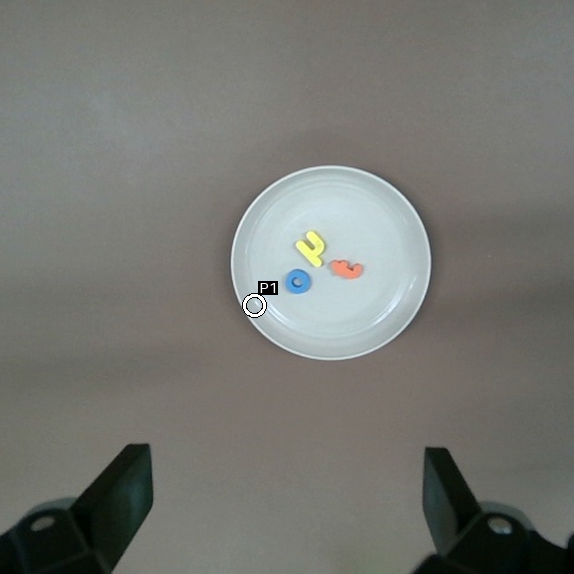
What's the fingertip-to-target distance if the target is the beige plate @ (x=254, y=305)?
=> About 32.9 cm straight-line.
